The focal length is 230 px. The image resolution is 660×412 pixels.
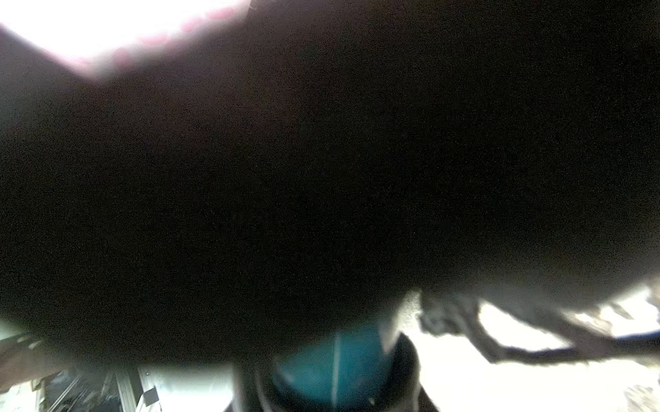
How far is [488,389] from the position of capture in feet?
0.58

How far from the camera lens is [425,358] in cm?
20.4

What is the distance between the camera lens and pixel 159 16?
37.2 centimetres

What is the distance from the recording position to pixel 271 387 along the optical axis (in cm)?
6.1

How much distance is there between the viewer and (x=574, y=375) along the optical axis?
5.92 inches

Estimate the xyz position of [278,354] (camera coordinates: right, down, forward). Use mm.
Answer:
(-13, 37, 62)

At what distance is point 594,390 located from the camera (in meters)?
0.15

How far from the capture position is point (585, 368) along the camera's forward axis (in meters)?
0.15

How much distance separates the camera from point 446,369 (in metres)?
0.20

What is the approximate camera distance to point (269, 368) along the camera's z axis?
2.40 inches

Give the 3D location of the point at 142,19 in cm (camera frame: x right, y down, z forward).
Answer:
(-29.1, -27.4, 36.2)
